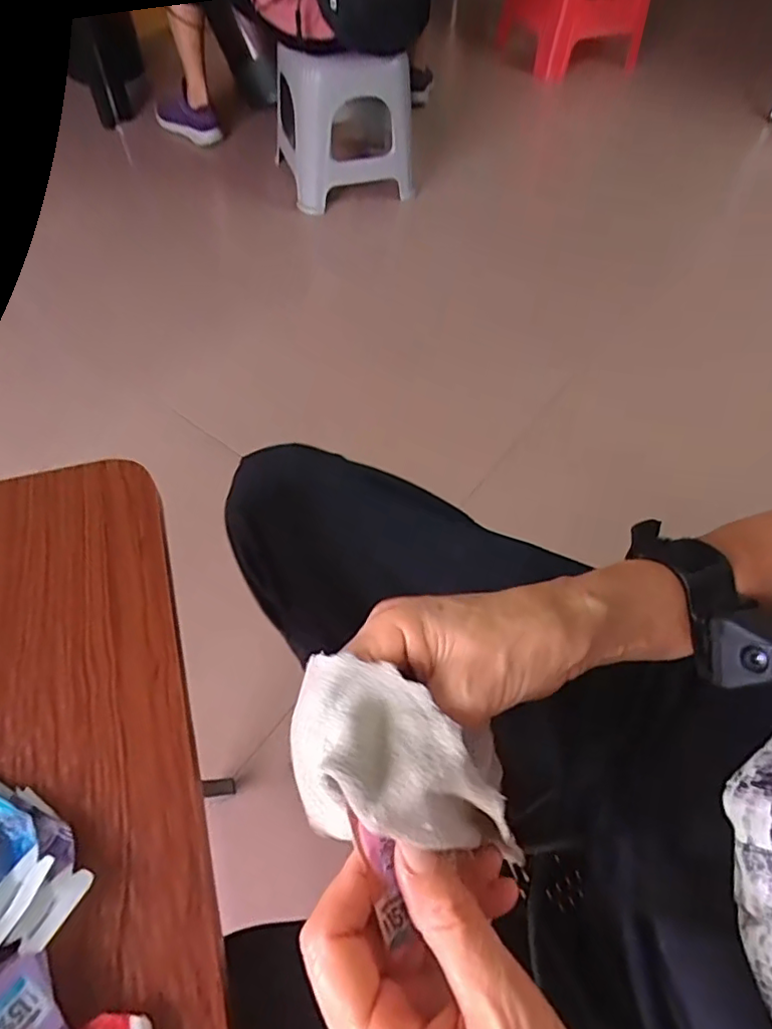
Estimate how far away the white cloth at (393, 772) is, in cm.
21.5
